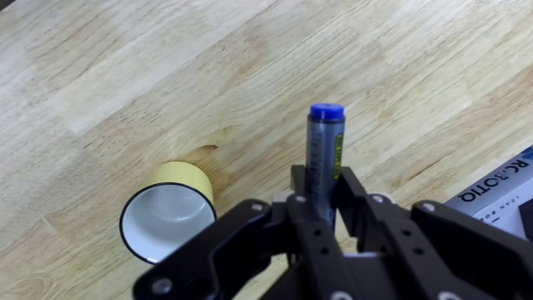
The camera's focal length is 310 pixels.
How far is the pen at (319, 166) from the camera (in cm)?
15.9
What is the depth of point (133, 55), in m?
0.338
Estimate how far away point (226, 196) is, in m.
0.407
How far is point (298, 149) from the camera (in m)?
0.405
